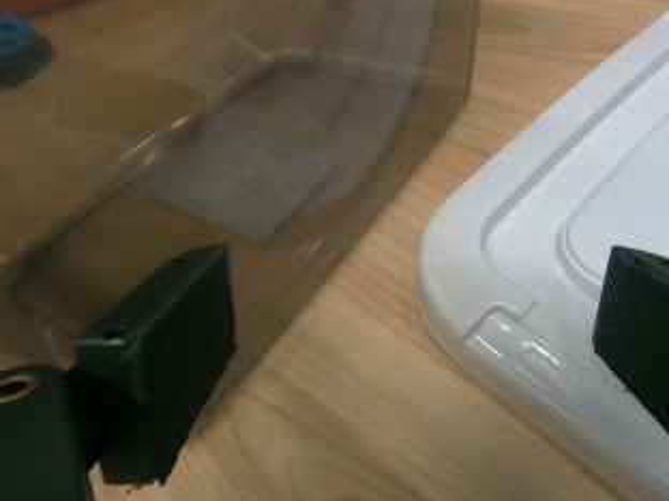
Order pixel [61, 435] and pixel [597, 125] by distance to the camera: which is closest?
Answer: pixel [61, 435]
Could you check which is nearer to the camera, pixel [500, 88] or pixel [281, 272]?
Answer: pixel [281, 272]
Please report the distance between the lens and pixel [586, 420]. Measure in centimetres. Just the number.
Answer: 10.5
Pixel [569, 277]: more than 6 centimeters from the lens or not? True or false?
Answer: true
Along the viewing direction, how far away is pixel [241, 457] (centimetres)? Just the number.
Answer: 12.5
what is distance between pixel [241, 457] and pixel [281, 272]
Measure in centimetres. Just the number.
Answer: 6.0
